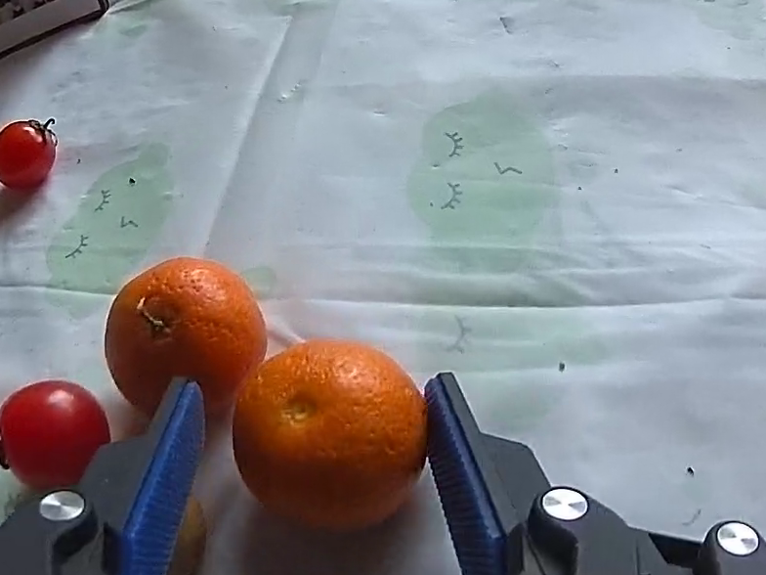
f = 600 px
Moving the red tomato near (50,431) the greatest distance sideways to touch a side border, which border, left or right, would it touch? right
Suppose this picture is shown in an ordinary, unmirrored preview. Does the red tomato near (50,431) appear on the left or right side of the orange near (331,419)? left
